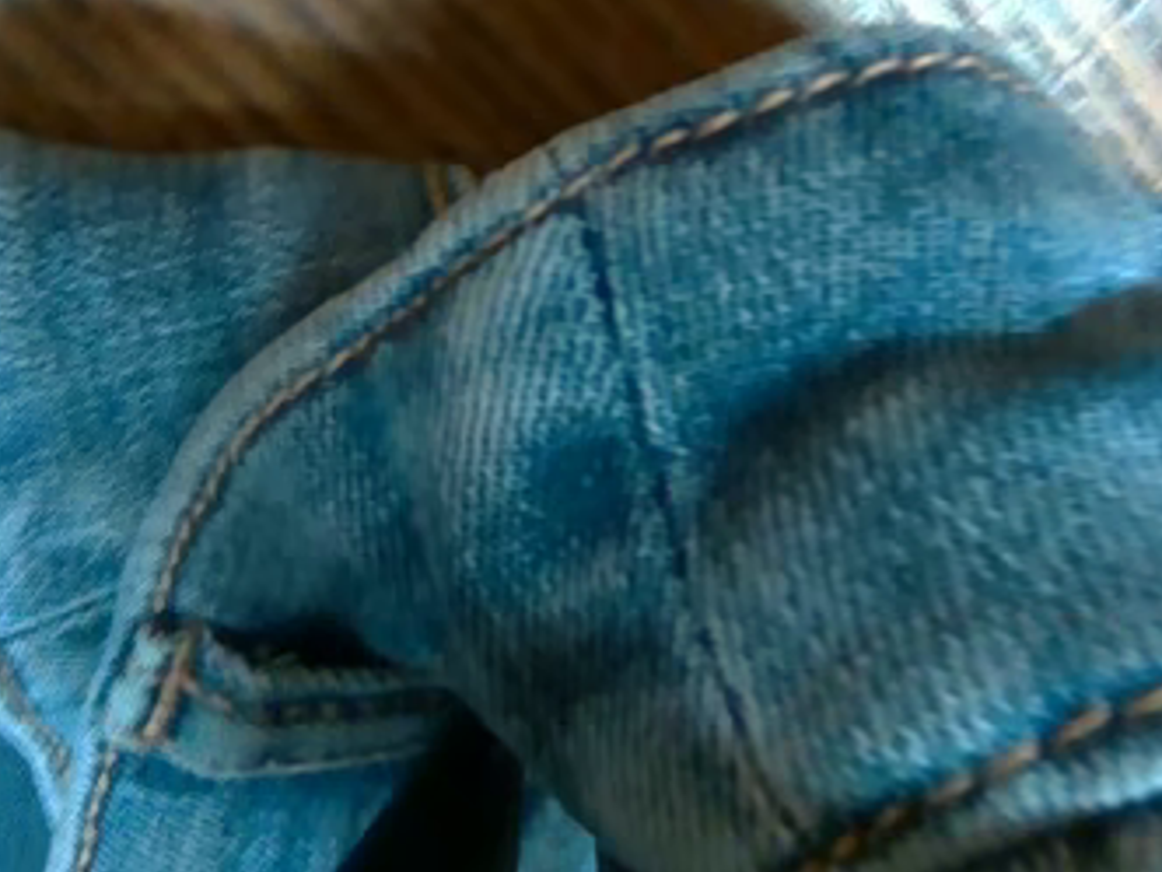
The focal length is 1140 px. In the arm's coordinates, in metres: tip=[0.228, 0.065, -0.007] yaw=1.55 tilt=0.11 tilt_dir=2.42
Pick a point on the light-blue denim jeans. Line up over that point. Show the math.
Light-blue denim jeans: at (750, 544)
Where the gripper would land: (548, 694)
Gap right in the picture ≈ 0.010 m
Gap up in the picture ≈ 0.031 m
Picture right, in the arm's axes = (cos(yaw), sin(yaw)) = (cos(1.55), sin(1.55)) = (0.021, 1.000)
Picture up, in the arm's axes = (-sin(yaw), cos(yaw)) = (-1.000, 0.021)
Move = gap right · picture right + gap up · picture up = 0.010 · (0.021, 1.000) + 0.031 · (-1.000, 0.021) = (-0.031, 0.011) m
New position = tip + move = (0.228, 0.065) + (-0.031, 0.011) = (0.197, 0.076) m
Length of the move = √((-0.031)² + 0.011²) = 0.033 m
Lined up to begin with (within 0.02 m)? 0.033 ≥ 0.02, so no
